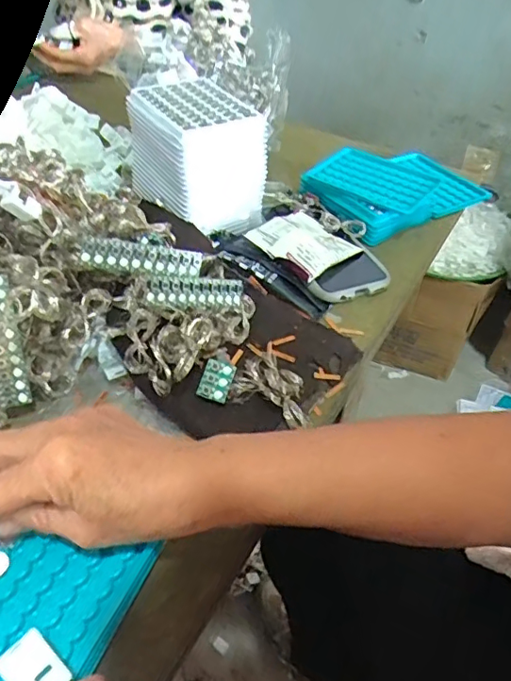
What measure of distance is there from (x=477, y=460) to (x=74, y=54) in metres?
0.831

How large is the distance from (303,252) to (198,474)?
29.4 cm

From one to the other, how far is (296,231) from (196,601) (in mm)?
348

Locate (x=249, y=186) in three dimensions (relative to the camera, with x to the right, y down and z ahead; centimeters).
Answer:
(-0.6, -15.6, 53.4)

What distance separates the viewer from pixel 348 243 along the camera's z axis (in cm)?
55.4

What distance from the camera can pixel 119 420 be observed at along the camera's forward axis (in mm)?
307

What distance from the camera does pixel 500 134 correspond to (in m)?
1.394

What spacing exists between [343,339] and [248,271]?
4.55 inches

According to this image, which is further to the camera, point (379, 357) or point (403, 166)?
point (379, 357)

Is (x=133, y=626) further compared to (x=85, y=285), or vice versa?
(x=85, y=285)

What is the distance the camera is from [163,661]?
11.43 inches

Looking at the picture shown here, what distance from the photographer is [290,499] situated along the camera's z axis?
0.289 metres

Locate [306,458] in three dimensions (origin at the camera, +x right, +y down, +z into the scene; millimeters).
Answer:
(29, 67, 298)

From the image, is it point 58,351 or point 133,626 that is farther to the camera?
point 58,351

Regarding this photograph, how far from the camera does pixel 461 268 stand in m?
1.252

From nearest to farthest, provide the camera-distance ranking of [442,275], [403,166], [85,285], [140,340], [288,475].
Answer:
[288,475] < [140,340] < [85,285] < [403,166] < [442,275]

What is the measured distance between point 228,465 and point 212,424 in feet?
0.349

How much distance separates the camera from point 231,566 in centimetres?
32.3

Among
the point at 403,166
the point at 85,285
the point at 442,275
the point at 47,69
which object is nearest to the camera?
the point at 85,285

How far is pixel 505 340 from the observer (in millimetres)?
1332

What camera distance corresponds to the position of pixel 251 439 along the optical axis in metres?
0.313

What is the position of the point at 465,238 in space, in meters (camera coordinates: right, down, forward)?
(0.511, -0.249, 1.287)

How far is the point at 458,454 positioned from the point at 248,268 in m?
0.273
